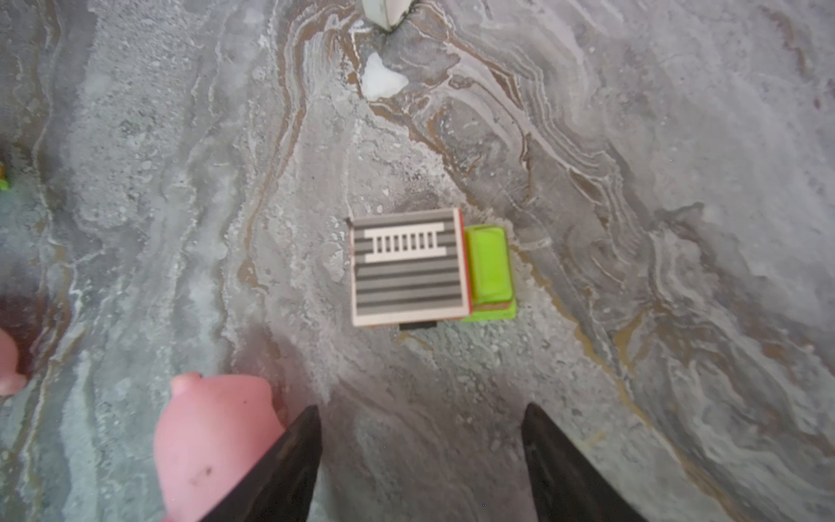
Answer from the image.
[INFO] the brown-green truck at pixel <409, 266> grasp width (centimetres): 2.6
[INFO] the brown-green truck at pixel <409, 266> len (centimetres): 4.3
